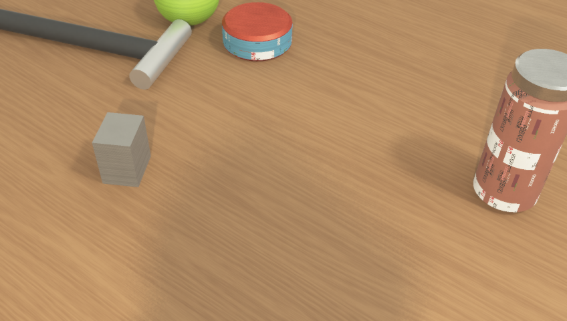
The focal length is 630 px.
Could you work out the distance between the block at (x=122, y=149) and the can at (x=257, y=31)? -> 0.25m.
What's the distance to the can at (x=257, y=31) from the camera position? -> 0.73m.
how far away is the surface at (x=107, y=179) from the camera in this shot -> 0.60m.
